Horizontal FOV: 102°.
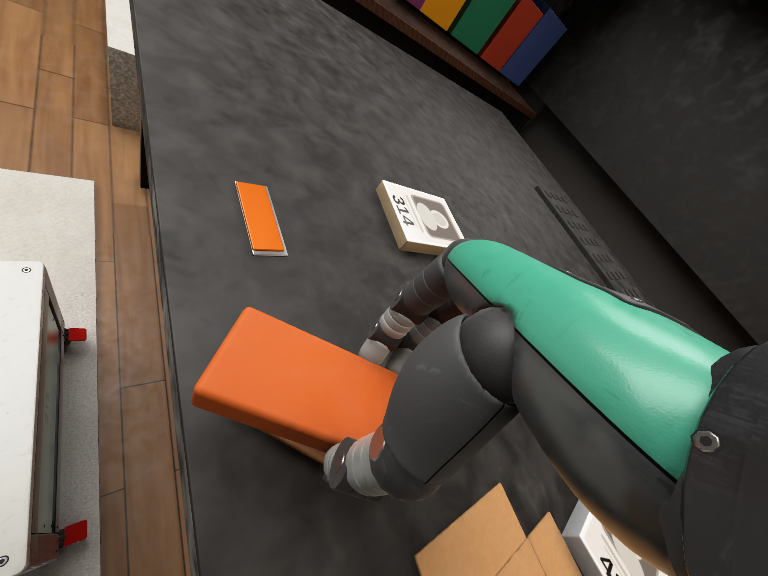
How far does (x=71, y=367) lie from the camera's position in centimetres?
72.1

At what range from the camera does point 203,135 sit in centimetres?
35.3

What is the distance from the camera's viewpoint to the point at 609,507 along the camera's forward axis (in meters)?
0.062

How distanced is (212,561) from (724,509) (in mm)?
237

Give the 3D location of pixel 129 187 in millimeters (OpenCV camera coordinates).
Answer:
(-853, -337, 1043)

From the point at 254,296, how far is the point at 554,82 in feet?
6.378

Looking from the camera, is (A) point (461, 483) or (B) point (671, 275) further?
(B) point (671, 275)

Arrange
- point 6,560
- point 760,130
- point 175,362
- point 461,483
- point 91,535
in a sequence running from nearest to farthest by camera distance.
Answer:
point 175,362, point 461,483, point 6,560, point 91,535, point 760,130

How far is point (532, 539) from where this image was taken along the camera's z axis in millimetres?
302

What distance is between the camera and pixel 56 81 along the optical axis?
1.105 metres

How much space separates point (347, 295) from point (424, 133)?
575 mm

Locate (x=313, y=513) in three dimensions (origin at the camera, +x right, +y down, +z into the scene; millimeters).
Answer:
(-50, 159, 219)

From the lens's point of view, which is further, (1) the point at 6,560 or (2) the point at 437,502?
(1) the point at 6,560

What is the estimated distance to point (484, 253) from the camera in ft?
0.415

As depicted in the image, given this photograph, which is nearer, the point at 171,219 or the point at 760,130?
the point at 171,219

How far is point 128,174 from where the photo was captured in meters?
1.066

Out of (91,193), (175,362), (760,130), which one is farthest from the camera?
(760,130)

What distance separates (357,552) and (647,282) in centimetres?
171.7

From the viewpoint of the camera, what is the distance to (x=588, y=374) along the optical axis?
0.066 m

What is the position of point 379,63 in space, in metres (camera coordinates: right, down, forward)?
(-0.012, -0.614, 0.851)

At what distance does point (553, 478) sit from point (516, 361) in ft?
1.263

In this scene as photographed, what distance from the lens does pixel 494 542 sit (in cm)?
27.9

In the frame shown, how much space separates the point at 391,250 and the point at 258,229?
0.179 metres
